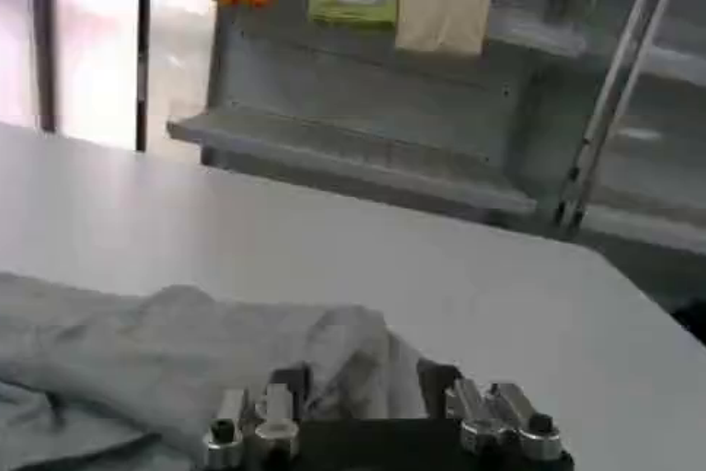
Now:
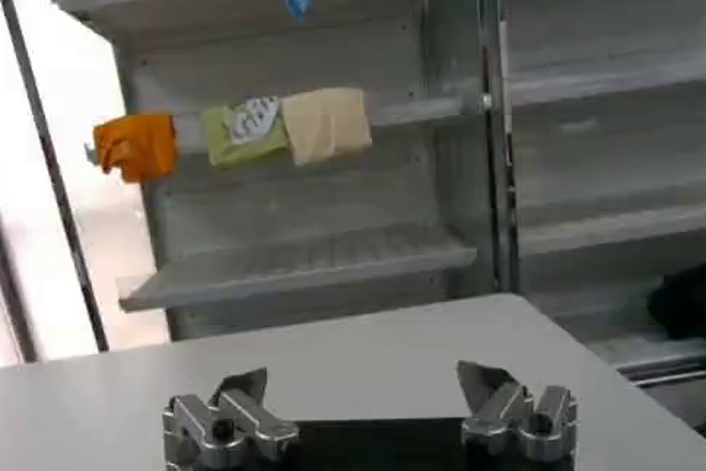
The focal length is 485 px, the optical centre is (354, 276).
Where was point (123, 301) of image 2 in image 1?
[170, 124]
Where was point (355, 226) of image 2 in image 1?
[417, 139]
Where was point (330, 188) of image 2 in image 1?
[408, 91]
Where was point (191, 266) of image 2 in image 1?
[244, 117]
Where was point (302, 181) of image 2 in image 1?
[385, 74]
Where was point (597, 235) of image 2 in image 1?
[656, 234]
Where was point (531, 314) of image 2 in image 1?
[609, 273]
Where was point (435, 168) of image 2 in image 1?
[520, 109]
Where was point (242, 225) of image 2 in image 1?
[307, 95]
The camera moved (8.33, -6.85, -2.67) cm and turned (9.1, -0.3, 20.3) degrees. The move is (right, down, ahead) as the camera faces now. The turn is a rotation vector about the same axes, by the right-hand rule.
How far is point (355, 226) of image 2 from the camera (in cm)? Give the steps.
Match in image 1: (417, 139)
Lens distortion: small
Without the rotation = (417, 139) rotated by (-9.1, 0.3, -20.3) degrees = (381, 205)
Disparity in x = 381 − 355 = 26 px
Pixels from centre = 381 − 354 = 27 px
Depth = (focal length × move right − pixels from centre × move ahead) ÷ disparity = (485 × 8.33 − 27 × (-2.67)) ÷ 26 = (4040.05 − (-72.09)) ÷ 26 = 4112.14 ÷ 26 = 158.2 cm
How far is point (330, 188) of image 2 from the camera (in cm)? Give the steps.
Match in image 1: (408, 91)
Lens distortion: small
Without the rotation = (408, 91) rotated by (-9.1, 0.3, -20.3) degrees = (357, 166)
Disparity in x = 357 − 330 = 27 px
Pixels from centre = 357 − 354 = 3 px
Depth = (focal length × move right − pixels from centre × move ahead) ÷ disparity = (485 × 8.33 − 3 × (-2.67)) ÷ 27 = (4040.05 − (-8.01)) ÷ 27 = 4048.06 ÷ 27 = 149.9 cm
